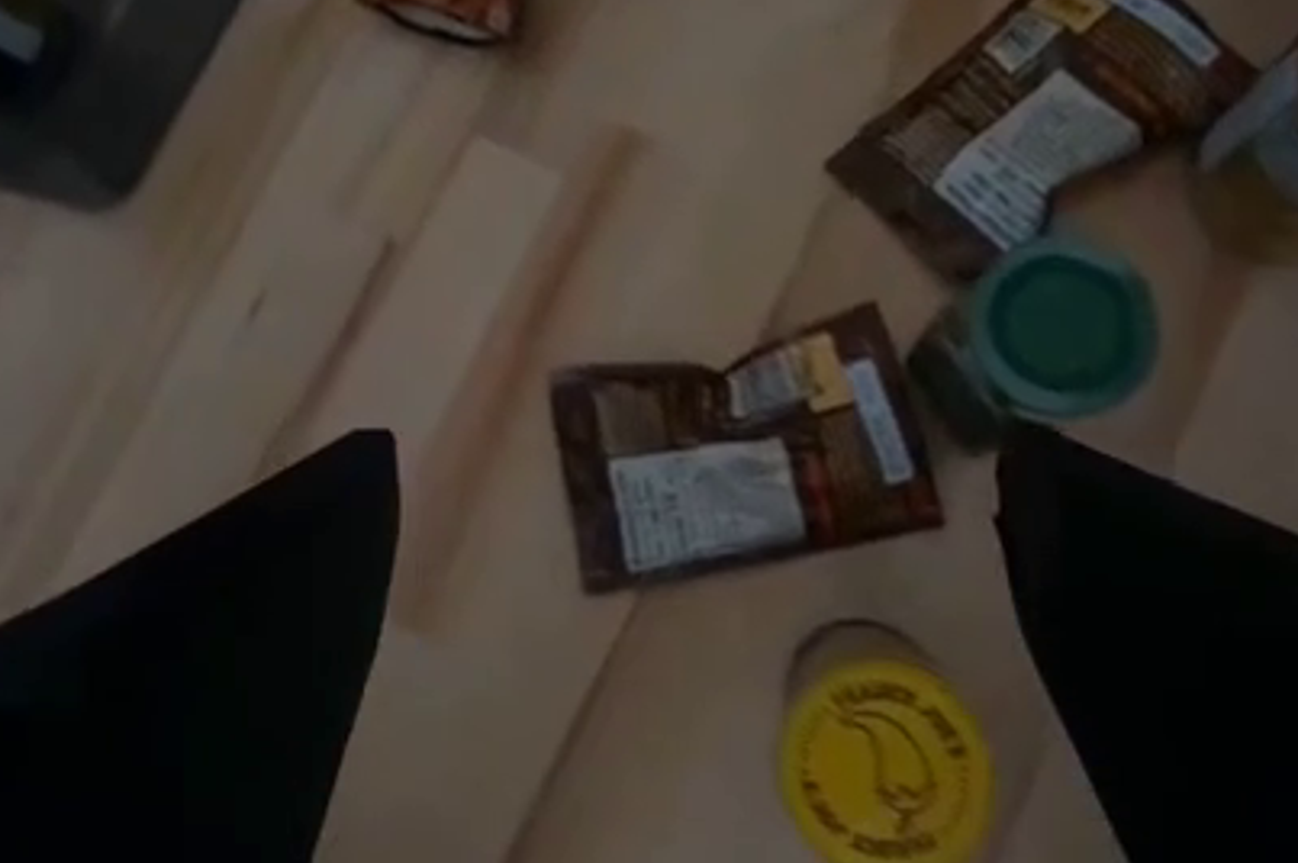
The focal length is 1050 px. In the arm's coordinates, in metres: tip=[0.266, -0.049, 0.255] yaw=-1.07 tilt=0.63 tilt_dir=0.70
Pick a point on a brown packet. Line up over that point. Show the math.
Brown packet: at (748, 465)
Where the gripper would land: (746, 550)
Error right in the image ≈ 0.002 m
Error up in the image ≈ 0.027 m
Image right, in the arm's axes = (cos(yaw), sin(yaw)) = (cos(-1.07), sin(-1.07)) = (0.480, -0.877)
Image up, in the arm's axes = (-sin(yaw), cos(yaw)) = (0.877, 0.480)
Move = error right × image right + error up × image up = 0.002 × (0.480, -0.877) + 0.027 × (0.877, 0.480) = (0.025, 0.011) m
New position = tip + move = (0.266, -0.049) + (0.025, 0.011) = (0.291, -0.038) m
Length of the move = √(0.025² + 0.011²) = 0.027 m
Lined up already (within 0.02 m)? 0.027 ≥ 0.02, so no
